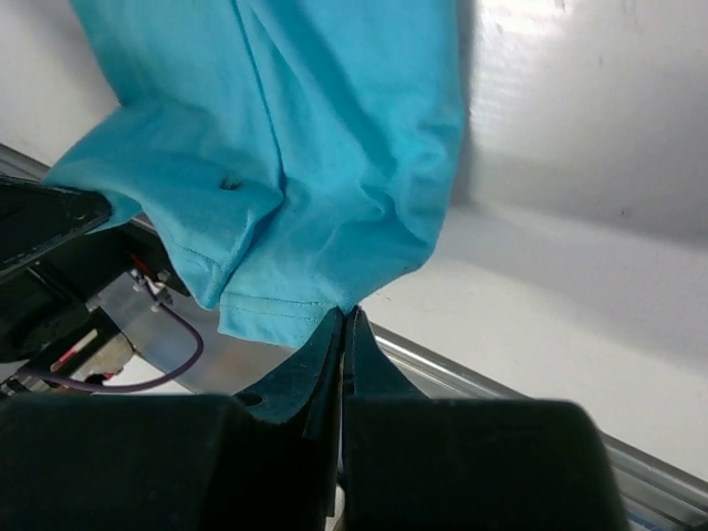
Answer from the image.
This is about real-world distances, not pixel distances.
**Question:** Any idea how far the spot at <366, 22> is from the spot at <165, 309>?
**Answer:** Around 0.477 m.

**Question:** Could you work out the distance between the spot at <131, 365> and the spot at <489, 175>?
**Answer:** Around 1.134 m.

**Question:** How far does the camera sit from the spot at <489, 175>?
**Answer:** Around 0.158 m.

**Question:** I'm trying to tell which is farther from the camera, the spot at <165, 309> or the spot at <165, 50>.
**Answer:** The spot at <165, 309>.

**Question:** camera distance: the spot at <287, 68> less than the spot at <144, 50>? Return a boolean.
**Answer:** True

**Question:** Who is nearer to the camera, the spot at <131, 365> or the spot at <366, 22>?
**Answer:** The spot at <366, 22>.

